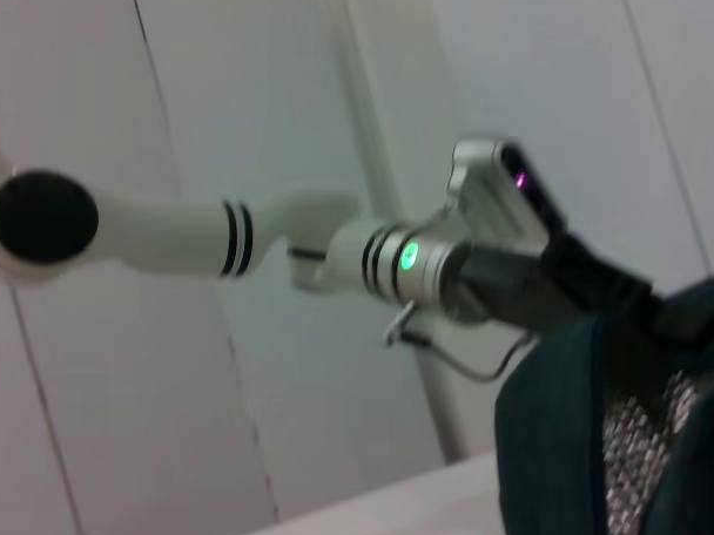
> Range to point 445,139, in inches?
46.7 in.
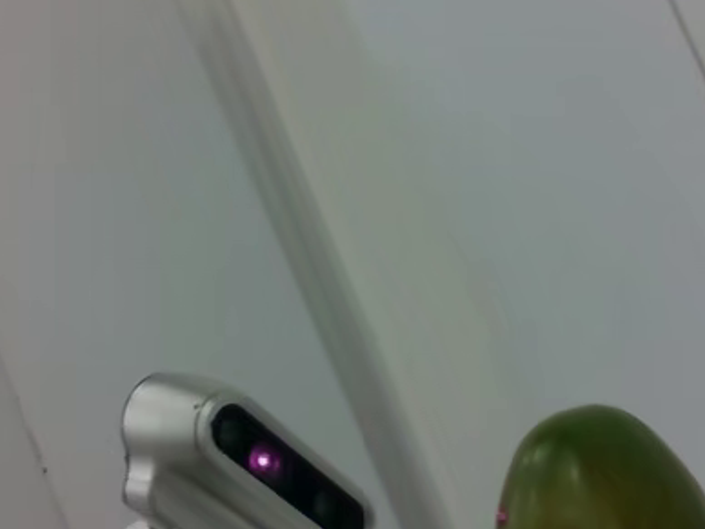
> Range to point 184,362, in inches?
51.3 in.
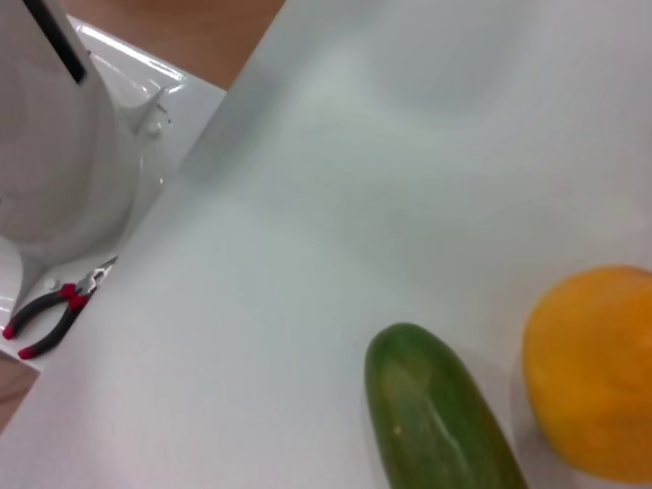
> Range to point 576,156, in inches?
12.2 in.
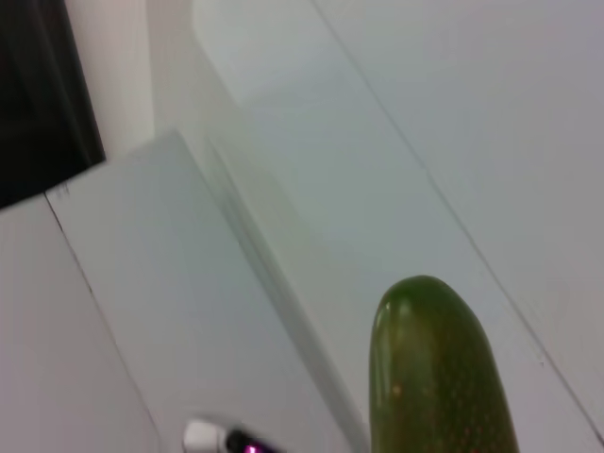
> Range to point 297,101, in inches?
31.3 in.
